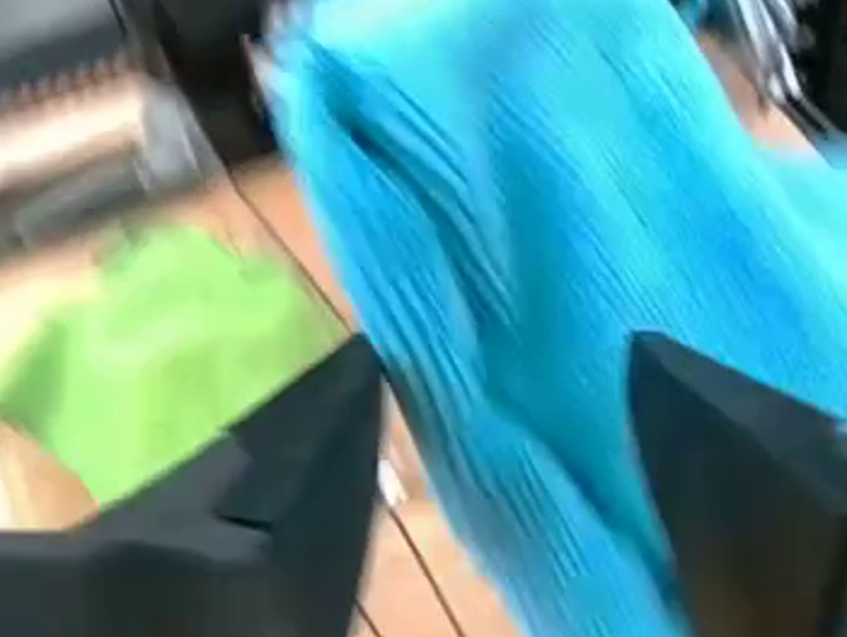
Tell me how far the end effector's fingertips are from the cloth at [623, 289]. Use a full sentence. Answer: The Euclidean distance from the gripper fingertips to the cloth at [623, 289] is 3 cm.
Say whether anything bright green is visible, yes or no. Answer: Yes, on the left.
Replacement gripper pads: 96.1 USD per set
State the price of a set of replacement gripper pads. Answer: 96.1 USD
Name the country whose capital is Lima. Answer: Peru
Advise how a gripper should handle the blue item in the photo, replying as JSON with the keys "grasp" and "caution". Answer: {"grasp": "Pinch a fold of the fabric between the two jaws and lift slowly", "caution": "It is soft and floppy, so keep loose parts from snagging on nearby things"}
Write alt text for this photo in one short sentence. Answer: A blurry view past two dark gripper jaws shows bright blue fabric and a lime green item on a wood-toned surface.
